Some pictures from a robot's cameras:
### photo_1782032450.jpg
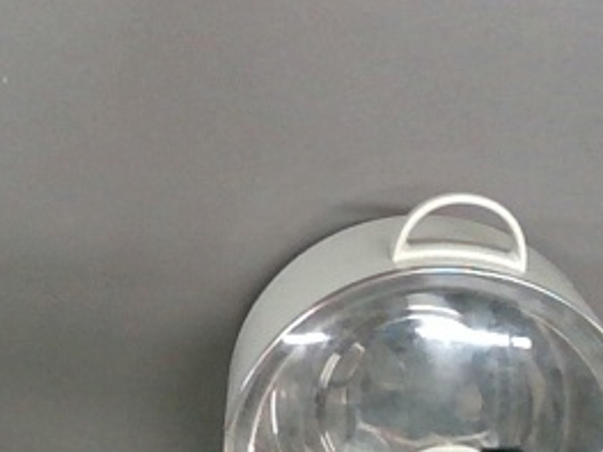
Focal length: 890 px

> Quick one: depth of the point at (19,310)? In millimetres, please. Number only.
611
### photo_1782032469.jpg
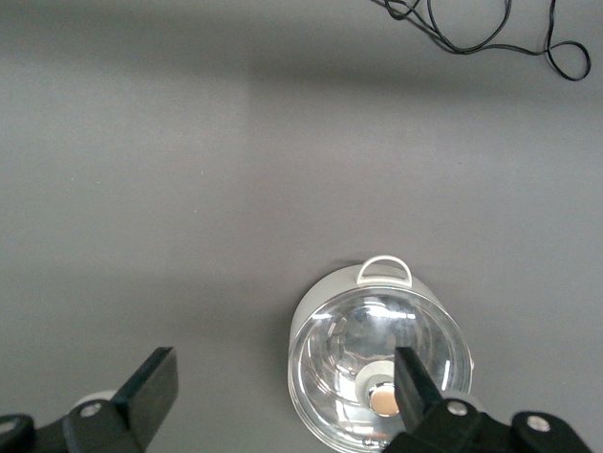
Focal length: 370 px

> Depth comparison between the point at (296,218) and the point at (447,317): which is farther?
point at (296,218)
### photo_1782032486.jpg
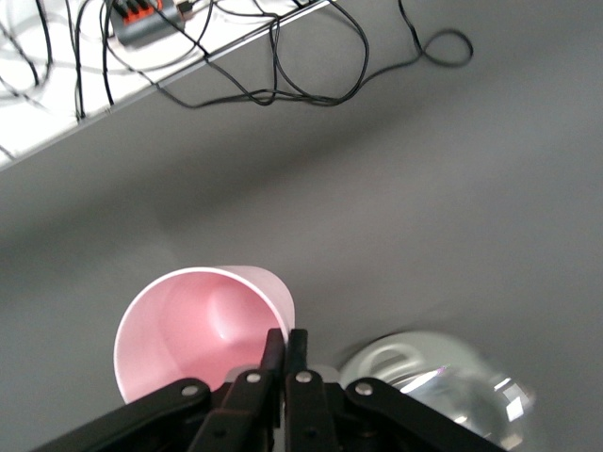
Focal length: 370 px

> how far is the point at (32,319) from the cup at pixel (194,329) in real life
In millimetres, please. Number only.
511
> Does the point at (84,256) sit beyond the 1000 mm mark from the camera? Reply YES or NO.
NO
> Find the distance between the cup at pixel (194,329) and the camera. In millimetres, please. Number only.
193
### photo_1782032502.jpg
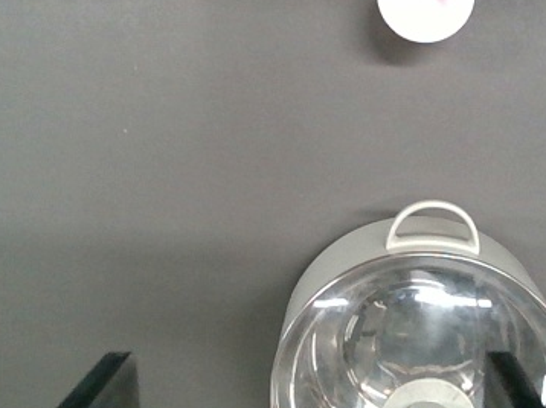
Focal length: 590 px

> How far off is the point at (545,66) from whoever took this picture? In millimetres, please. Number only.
520
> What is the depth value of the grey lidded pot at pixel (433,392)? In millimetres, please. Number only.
411
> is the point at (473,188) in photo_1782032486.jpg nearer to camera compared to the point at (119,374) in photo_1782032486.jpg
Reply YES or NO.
NO
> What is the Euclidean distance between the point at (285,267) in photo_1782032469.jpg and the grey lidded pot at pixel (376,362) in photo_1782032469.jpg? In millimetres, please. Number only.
221
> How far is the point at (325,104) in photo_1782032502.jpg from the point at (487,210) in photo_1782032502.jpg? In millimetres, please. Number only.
186
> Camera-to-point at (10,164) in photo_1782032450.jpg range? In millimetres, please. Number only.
588
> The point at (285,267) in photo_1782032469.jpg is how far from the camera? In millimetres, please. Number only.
603
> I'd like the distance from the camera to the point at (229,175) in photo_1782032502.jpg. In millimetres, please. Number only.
581
